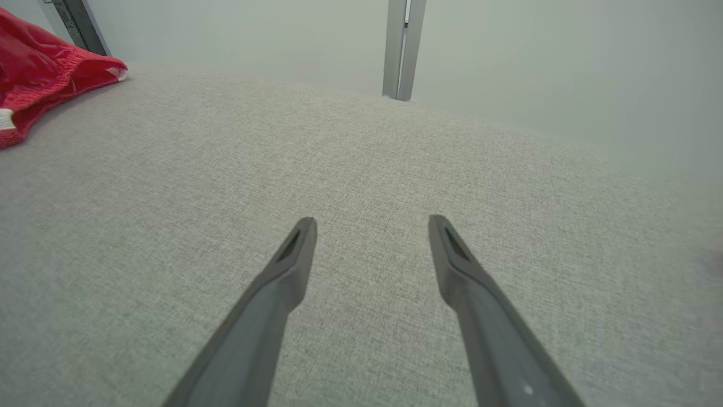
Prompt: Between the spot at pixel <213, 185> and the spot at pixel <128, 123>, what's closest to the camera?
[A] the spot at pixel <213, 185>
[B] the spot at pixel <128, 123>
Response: A

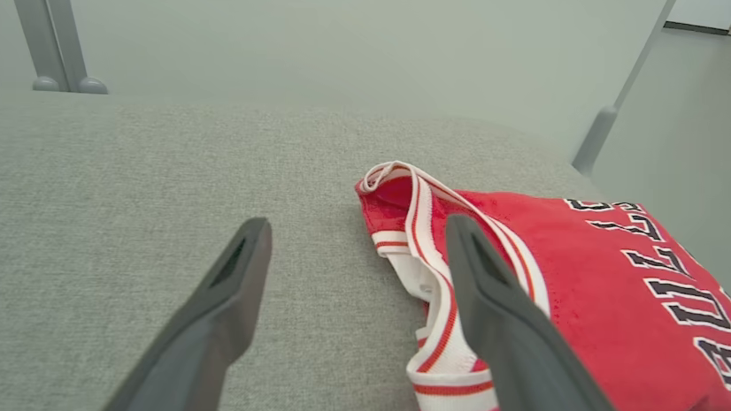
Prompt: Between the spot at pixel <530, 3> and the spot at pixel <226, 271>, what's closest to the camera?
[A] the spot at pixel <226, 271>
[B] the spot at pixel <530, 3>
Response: A

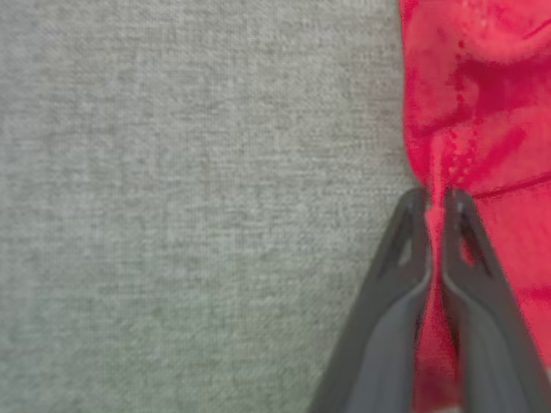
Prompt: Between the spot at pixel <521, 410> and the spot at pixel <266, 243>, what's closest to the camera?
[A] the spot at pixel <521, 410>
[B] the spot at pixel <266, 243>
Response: A

